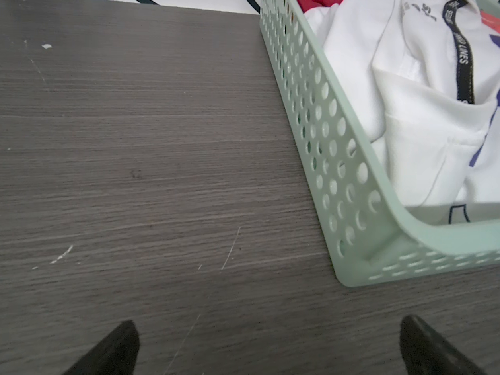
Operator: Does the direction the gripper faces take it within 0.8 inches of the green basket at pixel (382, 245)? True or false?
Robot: False
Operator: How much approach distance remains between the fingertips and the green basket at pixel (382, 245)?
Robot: 1.0 inches
